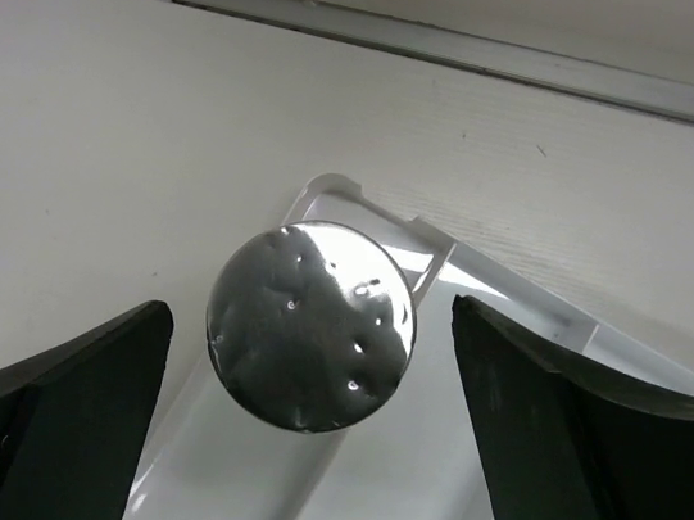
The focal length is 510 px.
<question>What is the separation between the fingertips and the silver cap in centimeters? Digits only.</question>
<answer>1.4</answer>
